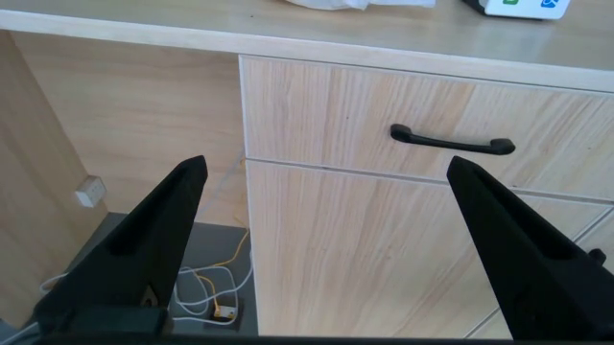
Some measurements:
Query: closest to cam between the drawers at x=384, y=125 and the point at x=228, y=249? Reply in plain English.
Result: Between the drawers at x=384, y=125 and the point at x=228, y=249, the one that comes first in depth is the drawers at x=384, y=125.
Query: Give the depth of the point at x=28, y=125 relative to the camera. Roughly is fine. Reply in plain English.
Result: From the lens, the point at x=28, y=125 is about 37 inches away.
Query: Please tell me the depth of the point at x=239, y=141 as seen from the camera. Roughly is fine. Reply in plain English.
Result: The depth of the point at x=239, y=141 is 40 inches.
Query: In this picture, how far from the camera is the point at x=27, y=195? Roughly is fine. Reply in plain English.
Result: The camera's distance to the point at x=27, y=195 comes out to 38 inches.
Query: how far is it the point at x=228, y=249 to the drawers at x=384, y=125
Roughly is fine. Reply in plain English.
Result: The actual distance between the point at x=228, y=249 and the drawers at x=384, y=125 is close to 40 inches.
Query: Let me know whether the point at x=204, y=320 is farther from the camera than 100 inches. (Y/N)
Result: N.
